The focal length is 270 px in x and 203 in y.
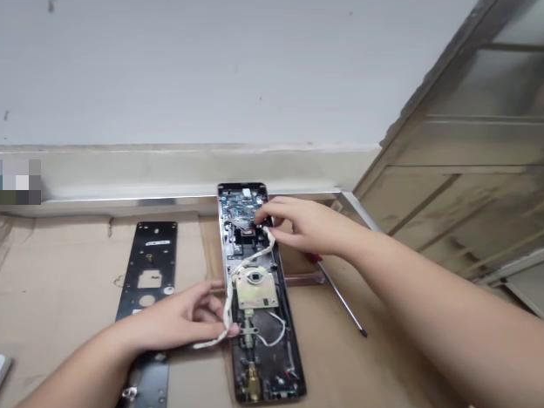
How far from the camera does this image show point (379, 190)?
628 mm

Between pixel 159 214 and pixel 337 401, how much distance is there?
0.44m

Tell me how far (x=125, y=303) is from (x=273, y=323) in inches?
8.31

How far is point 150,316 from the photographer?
0.28m

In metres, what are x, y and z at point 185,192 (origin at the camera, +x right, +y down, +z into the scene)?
(-0.148, -0.025, 0.447)

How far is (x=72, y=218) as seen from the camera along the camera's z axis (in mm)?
444

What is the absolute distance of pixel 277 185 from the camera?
0.51 metres

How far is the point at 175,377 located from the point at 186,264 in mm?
195

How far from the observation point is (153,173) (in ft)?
1.35

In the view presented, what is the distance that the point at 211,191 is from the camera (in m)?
0.46

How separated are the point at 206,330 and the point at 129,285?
168 mm

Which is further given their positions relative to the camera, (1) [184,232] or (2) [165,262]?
(1) [184,232]

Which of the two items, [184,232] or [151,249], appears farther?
[184,232]

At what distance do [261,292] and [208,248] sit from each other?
16.3 centimetres

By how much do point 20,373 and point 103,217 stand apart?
0.30 metres

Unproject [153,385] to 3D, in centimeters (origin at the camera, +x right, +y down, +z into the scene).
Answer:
(-13.9, 28.1, 29.0)

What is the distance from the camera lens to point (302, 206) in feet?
1.22

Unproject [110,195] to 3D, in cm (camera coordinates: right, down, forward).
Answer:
(-26.1, -1.8, 40.5)

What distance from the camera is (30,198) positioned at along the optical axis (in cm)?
37.4

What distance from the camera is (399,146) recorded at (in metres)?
0.53
